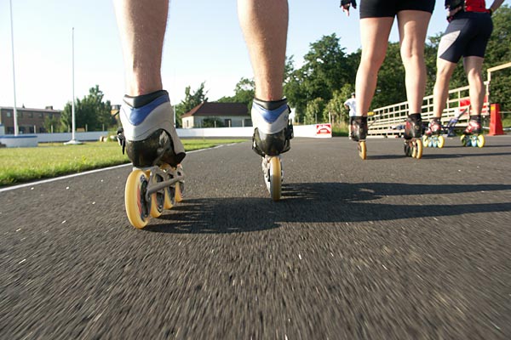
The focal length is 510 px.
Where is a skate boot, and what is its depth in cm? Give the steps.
Position in the image: (150, 156)
Edge pixels: (146, 223), (150, 93)
Size in pixels = sqrt((150 - 146)^2 + (223 - 93)^2) = 130 px
True size: about 27.0 cm
Distance = focal length * true size / size in pixels = 510 * 27.0 / 130 = 105.9 cm
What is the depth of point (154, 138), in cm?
105.7
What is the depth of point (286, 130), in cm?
111.5
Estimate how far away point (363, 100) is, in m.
1.50
